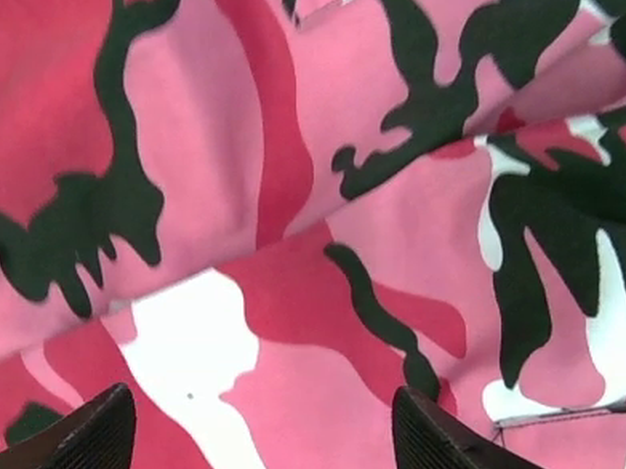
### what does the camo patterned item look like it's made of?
it looks like it's made of woven fabric.

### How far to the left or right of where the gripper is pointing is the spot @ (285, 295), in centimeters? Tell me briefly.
0.9 cm right.

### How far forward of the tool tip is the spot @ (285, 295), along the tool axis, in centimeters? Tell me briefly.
10.6 cm along the approach axis.

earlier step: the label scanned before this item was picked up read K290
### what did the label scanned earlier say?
the label scanned earlier said K290.

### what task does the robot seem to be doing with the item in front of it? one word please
folding

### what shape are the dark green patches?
they're irregular, wavy blobs with uneven edges.

